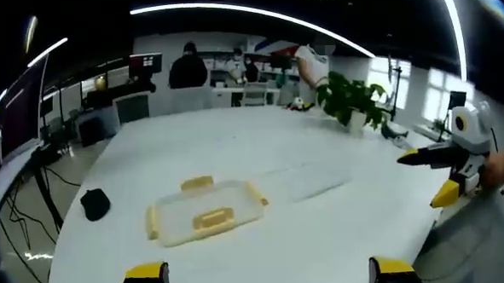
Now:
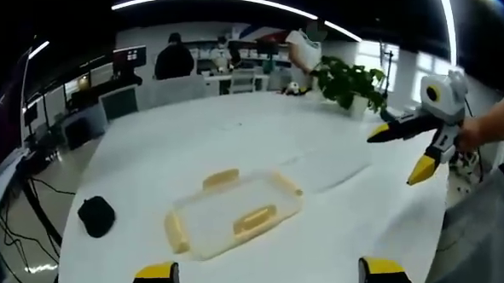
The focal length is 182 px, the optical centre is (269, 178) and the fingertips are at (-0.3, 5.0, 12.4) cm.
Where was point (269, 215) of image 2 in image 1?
[226, 217]
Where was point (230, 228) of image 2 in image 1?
[191, 223]
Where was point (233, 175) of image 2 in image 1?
[207, 181]
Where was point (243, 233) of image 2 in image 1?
[202, 230]
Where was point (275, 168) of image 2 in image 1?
[249, 178]
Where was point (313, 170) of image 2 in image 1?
[287, 182]
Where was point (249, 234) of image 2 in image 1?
[208, 231]
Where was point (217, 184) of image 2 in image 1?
[193, 188]
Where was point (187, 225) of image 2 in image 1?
[160, 218]
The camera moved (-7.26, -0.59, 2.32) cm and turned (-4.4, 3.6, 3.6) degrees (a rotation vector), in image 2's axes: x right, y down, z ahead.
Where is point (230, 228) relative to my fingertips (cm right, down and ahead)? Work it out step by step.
Same point in image 1: (191, 223)
Lens distortion: too large to triangulate
Estimated depth ~ 22.5 cm
Right of the camera ~ -5.0 cm
Down from the camera ~ 6.4 cm
From the fingertips = (right, down, depth) - fingertips = (-5.0, 6.4, 22.5) - (-0.3, 5.0, 12.4) = (-4.7, 1.4, 10.1) cm
Would the fingertips close on that exact spot? no
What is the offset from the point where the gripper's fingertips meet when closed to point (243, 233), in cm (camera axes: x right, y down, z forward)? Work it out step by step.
Same point in image 1: (202, 230)
Lens distortion: too large to triangulate
Estimated depth ~ 20.2 cm
Right of the camera ~ -3.0 cm
Down from the camera ~ 6.4 cm
From the fingertips = (right, down, depth) - fingertips = (-3.0, 6.4, 20.2) - (-0.3, 5.0, 12.4) = (-2.7, 1.4, 7.8) cm
Would the fingertips close on that exact spot? no
